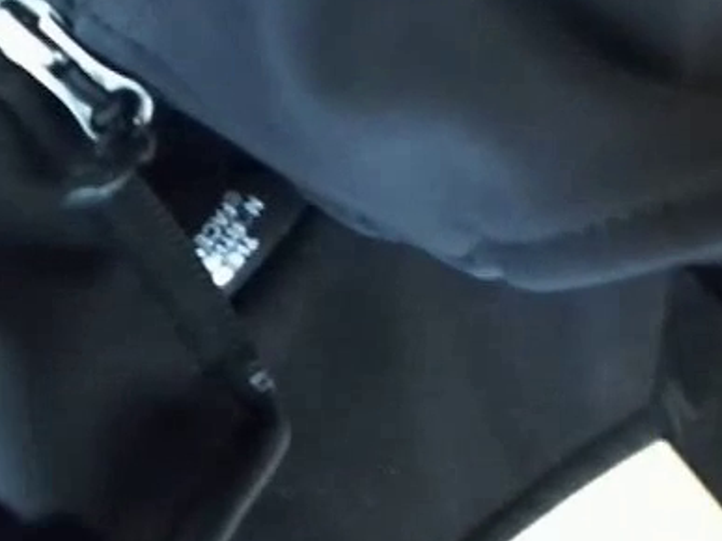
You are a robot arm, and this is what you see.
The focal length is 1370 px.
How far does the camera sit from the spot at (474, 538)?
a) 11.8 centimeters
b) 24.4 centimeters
b
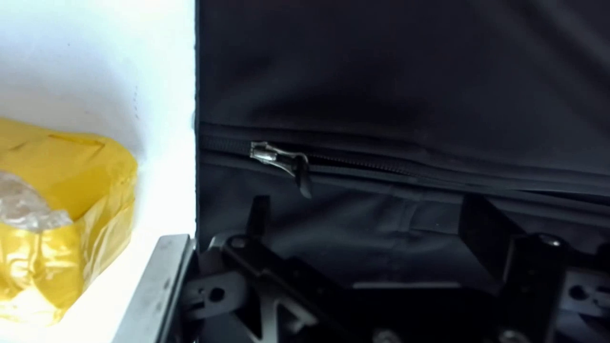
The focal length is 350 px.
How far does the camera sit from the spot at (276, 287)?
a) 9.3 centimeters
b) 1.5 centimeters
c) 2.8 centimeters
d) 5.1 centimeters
a
